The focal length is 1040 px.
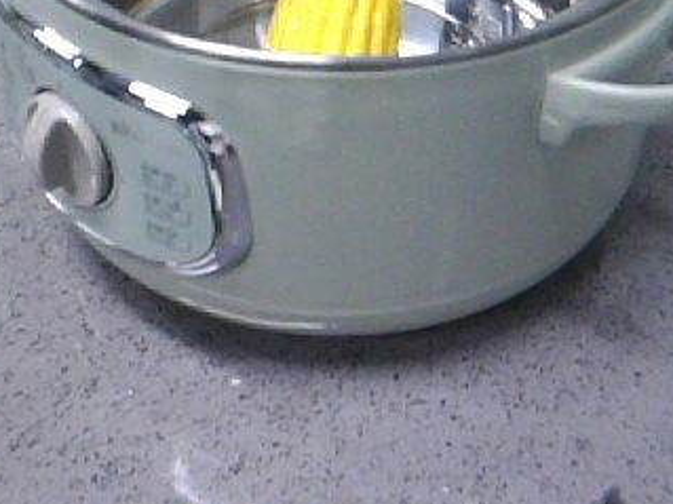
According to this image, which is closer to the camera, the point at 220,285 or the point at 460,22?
the point at 220,285

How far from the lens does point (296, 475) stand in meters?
0.351

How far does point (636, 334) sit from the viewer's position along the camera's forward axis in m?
0.398

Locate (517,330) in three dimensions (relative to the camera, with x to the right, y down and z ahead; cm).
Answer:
(6.9, 3.0, 39.9)

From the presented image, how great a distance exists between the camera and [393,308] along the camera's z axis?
14.02 inches

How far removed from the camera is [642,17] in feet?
1.058

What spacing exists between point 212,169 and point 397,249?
0.067 metres

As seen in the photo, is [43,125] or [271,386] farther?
[271,386]

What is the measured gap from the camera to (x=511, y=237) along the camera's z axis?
349mm

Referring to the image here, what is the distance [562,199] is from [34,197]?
22.7cm

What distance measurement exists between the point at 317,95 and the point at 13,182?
0.699 feet

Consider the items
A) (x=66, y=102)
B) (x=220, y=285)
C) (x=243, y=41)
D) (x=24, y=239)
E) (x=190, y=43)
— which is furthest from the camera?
(x=243, y=41)

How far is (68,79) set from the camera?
320mm

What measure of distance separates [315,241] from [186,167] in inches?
1.90

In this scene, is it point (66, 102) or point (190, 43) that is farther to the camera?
point (66, 102)

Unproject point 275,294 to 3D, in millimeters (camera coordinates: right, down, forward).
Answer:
(-21, 14, 349)

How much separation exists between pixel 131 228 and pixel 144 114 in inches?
1.92

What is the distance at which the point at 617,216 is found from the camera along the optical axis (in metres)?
0.444

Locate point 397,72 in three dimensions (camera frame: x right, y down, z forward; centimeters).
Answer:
(1.7, -4.9, 28.8)

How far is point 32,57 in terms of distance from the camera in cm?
33.2

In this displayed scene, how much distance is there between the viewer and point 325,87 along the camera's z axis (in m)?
0.289

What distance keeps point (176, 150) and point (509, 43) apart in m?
0.100

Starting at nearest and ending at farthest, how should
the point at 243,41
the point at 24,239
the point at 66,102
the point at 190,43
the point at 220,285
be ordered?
the point at 190,43
the point at 66,102
the point at 220,285
the point at 24,239
the point at 243,41
